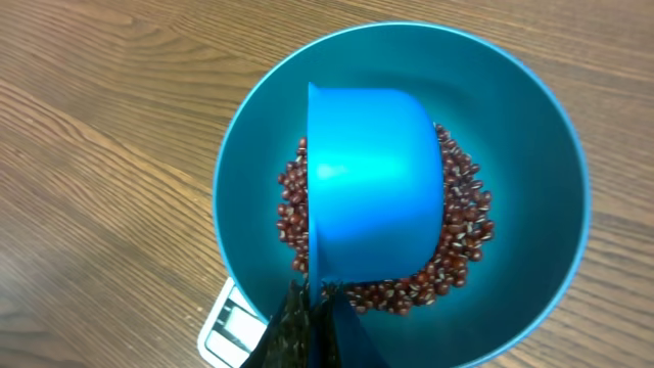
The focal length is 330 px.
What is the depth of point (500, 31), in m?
0.276
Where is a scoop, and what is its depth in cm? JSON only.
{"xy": [373, 149], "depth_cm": 10.7}
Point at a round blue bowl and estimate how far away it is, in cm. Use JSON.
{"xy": [482, 95], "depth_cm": 18.2}
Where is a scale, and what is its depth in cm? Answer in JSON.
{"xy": [232, 330], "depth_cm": 22.7}
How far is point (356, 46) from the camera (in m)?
0.182
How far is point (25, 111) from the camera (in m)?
0.340
